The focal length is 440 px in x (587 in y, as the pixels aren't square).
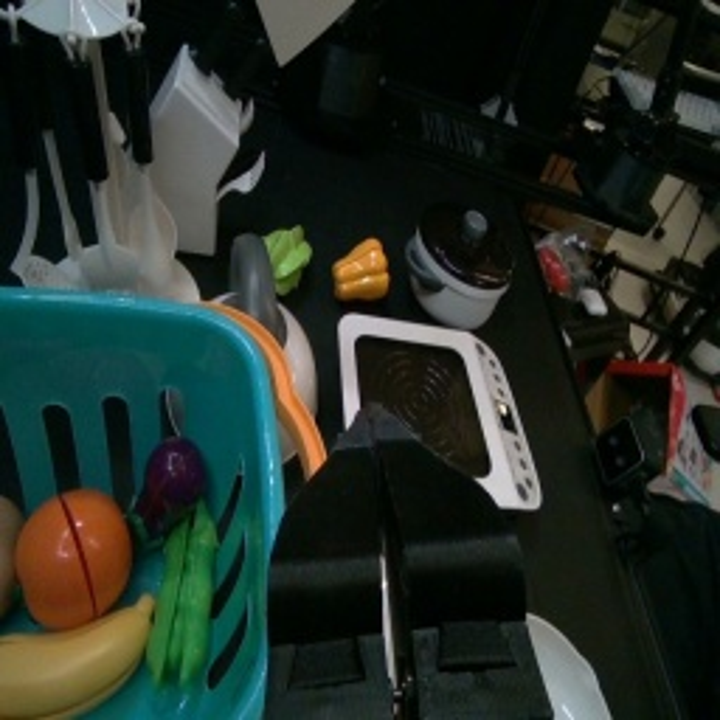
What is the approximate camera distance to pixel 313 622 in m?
0.07

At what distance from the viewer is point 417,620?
0.226 ft

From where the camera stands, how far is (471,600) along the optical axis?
6.9 centimetres

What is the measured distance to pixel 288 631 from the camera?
0.225 feet

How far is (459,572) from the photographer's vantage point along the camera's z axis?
2.71 inches

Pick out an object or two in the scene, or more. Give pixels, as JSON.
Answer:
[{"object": "black pot", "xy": [465, 262]}, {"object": "teal basket", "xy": [113, 423]}]

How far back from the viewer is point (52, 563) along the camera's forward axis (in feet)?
0.88

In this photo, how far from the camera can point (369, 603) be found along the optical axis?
0.07 m
